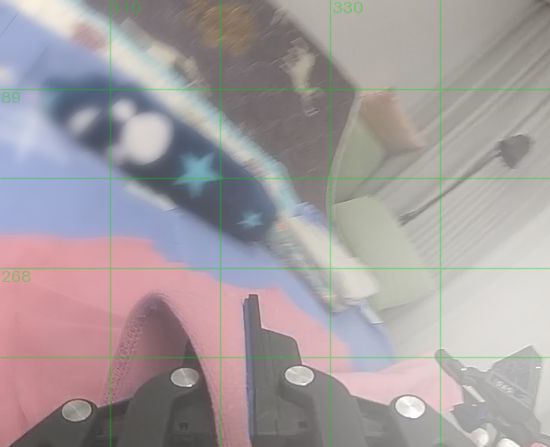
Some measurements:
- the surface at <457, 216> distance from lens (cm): 146.0
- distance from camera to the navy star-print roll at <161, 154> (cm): 41.8
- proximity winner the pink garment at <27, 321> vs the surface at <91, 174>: pink garment at <27, 321>
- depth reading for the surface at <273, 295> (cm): 43.4
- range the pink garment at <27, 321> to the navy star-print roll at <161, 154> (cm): 28.9
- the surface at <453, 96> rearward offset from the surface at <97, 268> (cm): 142.6
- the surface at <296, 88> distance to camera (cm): 124.7
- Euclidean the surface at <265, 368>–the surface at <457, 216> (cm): 160.2
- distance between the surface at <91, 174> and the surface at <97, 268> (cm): 12.6
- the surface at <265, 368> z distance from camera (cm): 9.0
